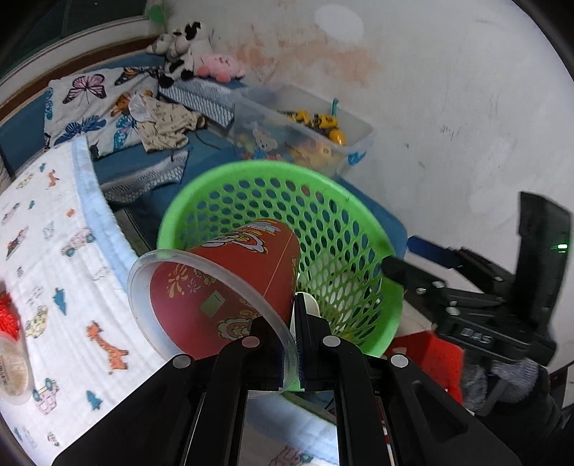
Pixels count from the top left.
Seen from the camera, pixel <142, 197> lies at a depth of 55.3 centimeters.
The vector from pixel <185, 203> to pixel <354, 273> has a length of 24.5 centimeters.
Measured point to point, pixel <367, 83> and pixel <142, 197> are 82.5 centimeters apart.
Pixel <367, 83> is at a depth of 57.7 centimeters.
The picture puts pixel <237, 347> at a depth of 7.3 centimeters.
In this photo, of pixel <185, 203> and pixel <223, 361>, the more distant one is pixel <185, 203>.
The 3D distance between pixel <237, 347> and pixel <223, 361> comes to 0.9 centimeters.
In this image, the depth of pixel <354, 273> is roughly 31.3 centimeters.
